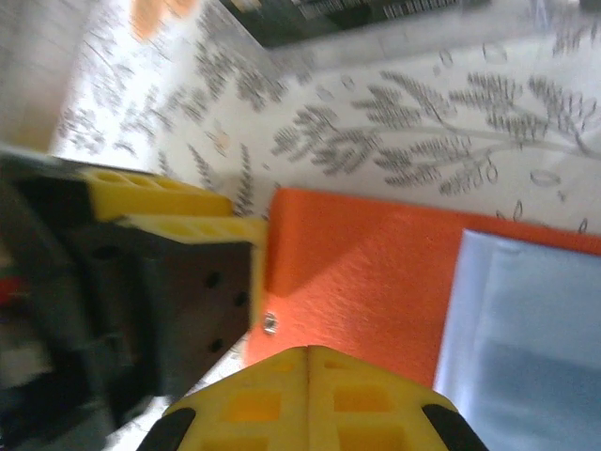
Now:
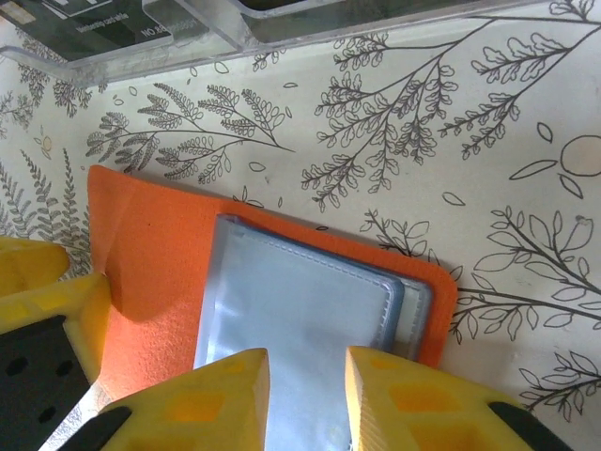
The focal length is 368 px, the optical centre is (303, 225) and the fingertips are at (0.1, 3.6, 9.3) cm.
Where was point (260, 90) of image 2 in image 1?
[562, 79]
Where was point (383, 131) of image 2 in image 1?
out of view
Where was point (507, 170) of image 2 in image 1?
out of view
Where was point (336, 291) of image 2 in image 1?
out of view
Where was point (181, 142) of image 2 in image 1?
[416, 142]
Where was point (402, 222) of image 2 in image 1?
out of view
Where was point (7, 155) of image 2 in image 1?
[171, 149]
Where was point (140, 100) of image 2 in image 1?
[357, 92]
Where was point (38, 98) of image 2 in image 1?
[217, 91]
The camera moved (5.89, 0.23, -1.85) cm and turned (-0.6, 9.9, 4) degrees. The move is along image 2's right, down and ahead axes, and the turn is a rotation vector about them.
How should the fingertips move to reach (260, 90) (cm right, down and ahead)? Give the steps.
Match in image 1: (562, 79)
Lens distortion: small
Corrected for the turn = (562, 79) rotated by (0.6, -9.9, -4) degrees = (468, 74)
Disparity in x = 468 - 260 = 208 px
Pixels from centre = 468 - 303 = 165 px
Depth = (focal length * move right - pixels from centre * move ahead) / disparity = (368 * 5.89 - 165 * (-1.85)) / 208 = (2167.52 - (-305.25)) / 208 = 2472.77 / 208 = 11.9 cm
Right of the camera = (x - centre x) * depth / focal length = (260 - 303) * 11.9 / 368 = -1.4 cm
Down from the camera = (y - centre y) * depth / focal length = (90 - 225) * 11.9 / 368 = -4.4 cm
From the fingertips = (right, down, depth) - fingertips = (-1.4, -4.4, 11.9) - (0.1, 3.6, 9.3) = (-1.5, -8.0, 2.6) cm
Would the fingertips close on that exact spot? no
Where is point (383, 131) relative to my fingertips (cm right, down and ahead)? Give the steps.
Match in image 1: out of view, so can't triangulate
Depth by eye ~ 9.8 cm
Right of the camera = (x - centre x) * depth / focal length = (383 - 303) * 9.8 / 368 = 2.1 cm
Down from the camera = (y - centre y) * depth / focal length = (131 - 225) * 9.8 / 368 = -2.5 cm
From the fingertips = (right, down, depth) - fingertips = (2.1, -2.5, 9.8) - (0.1, 3.6, 9.3) = (2.0, -6.1, 0.5) cm
Would the fingertips close on that exact spot? no
